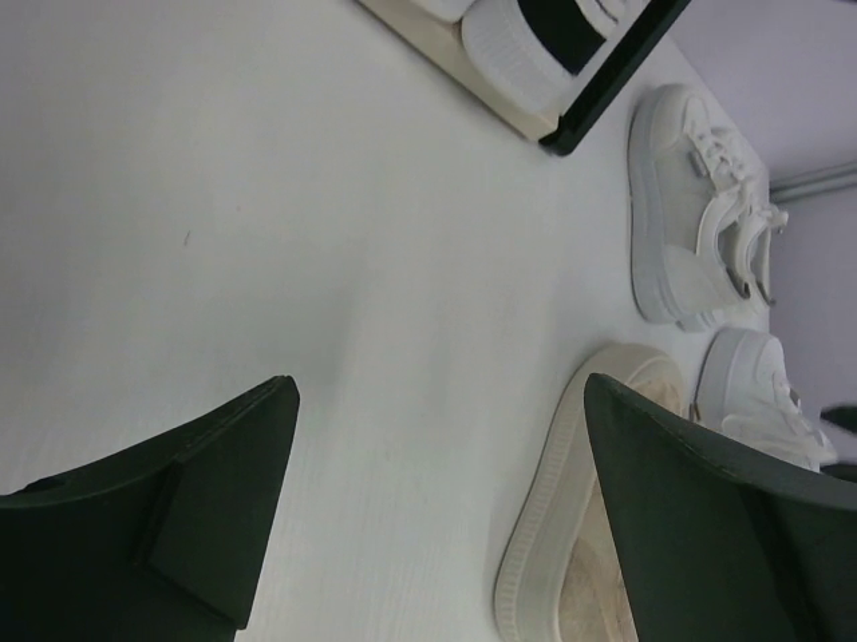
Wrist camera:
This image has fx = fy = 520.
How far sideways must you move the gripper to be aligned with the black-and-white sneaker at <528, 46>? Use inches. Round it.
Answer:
2 in to the right or so.
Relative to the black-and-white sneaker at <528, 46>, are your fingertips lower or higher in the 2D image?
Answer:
In the 2D image, the fingertips appear lower than the black-and-white sneaker at <528, 46>.
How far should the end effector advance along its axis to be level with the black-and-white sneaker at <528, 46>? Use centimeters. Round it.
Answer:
About 23 cm along the axis.
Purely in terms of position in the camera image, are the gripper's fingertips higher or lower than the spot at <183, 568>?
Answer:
In the camera image, the gripper's fingertips appear higher than the spot at <183, 568>.
